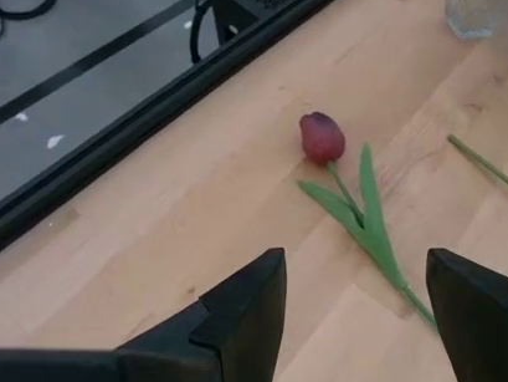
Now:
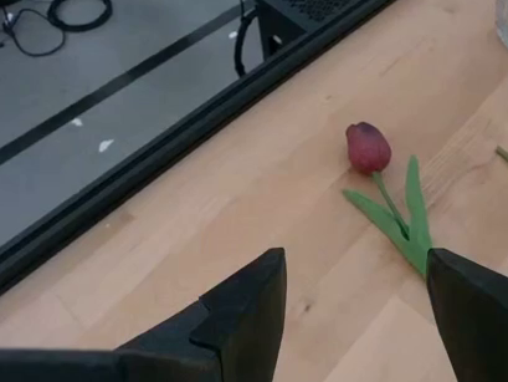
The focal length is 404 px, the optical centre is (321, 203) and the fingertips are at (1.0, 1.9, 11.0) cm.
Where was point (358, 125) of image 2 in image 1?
[312, 114]
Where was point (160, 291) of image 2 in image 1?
[111, 291]
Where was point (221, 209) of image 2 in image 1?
[175, 203]
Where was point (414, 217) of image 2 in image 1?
[368, 205]
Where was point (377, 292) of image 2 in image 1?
[334, 281]
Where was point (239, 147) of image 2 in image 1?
[191, 139]
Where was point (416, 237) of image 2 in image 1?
[371, 225]
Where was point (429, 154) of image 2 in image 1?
[383, 143]
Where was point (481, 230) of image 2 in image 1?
[434, 215]
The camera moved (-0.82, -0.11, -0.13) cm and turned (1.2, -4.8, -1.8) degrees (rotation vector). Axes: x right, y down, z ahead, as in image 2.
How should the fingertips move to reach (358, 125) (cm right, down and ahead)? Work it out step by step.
Same point in image 1: (312, 114)
Lens distortion: small
With the camera's turn undone = (312, 114) rotated by (-1.2, 4.8, 1.8) degrees = (349, 123)
Parallax in x = 349 − 358 = -9 px, too small to triangulate
Depth ≈ 33.5 cm
Right of the camera = (x − centre x) × depth ÷ focal length = (358 − 321) × 33.5 ÷ 404 = 3.1 cm
Down from the camera = (y − centre y) × depth ÷ focal length = (125 − 203) × 33.5 ÷ 404 = -6.5 cm
From the fingertips = (right, down, depth) − fingertips = (3.1, -6.5, 33.5) − (1.0, 1.9, 11.0) = (2.1, -8.4, 22.5) cm
Between the fingers? no
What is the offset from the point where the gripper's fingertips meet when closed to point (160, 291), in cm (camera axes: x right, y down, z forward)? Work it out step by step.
Same point in image 1: (111, 291)
Lens distortion: small, but the shift is too small to rely on once the turn is undone
Depth ≈ 28.8 cm
Right of the camera = (x − centre x) × depth ÷ focal length = (160 − 321) × 28.8 ÷ 404 = -11.5 cm
Down from the camera = (y − centre y) × depth ÷ focal length = (291 − 203) × 28.8 ÷ 404 = 6.3 cm
From the fingertips = (right, down, depth) − fingertips = (-11.5, 6.3, 28.8) − (1.0, 1.9, 11.0) = (-12.5, 4.4, 17.8) cm
Between the fingers? no
